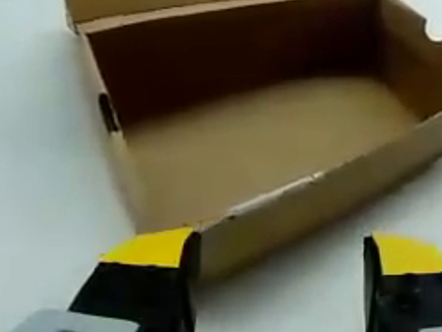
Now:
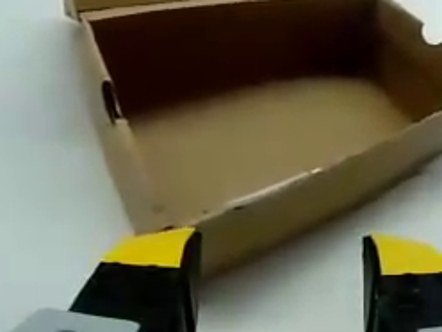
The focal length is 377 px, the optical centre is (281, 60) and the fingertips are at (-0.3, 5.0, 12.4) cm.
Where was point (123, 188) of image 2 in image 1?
[124, 192]
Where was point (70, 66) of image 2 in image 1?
[70, 76]
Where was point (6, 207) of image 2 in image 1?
[10, 215]
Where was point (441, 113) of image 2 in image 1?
out of view
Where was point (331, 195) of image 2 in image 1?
[335, 196]
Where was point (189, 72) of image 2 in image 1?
[188, 79]
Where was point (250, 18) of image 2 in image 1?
[251, 22]
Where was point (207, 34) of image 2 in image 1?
[207, 40]
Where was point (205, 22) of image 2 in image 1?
[205, 27]
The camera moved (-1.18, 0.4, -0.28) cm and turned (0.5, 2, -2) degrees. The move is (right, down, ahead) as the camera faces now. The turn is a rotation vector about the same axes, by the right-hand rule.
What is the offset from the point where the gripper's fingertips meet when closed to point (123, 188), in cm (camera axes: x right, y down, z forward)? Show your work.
In image 1: (124, 192)
Lens distortion: too large to triangulate
Estimated depth ≈ 20.4 cm
Right of the camera ≈ -9.5 cm
Down from the camera ≈ 7.7 cm
Offset = (right, down, depth) - fingertips = (-9.5, 7.7, 20.4) - (-0.3, 5.0, 12.4) = (-9.2, 2.7, 8.0) cm
Between the fingers? no
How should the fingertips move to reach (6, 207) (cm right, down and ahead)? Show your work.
In image 1: (10, 215)
Lens distortion: too large to triangulate
Estimated depth ≈ 18.3 cm
Right of the camera ≈ -18.0 cm
Down from the camera ≈ 9.6 cm
Offset = (right, down, depth) - fingertips = (-18.0, 9.6, 18.3) - (-0.3, 5.0, 12.4) = (-17.7, 4.6, 5.9) cm
Between the fingers? no
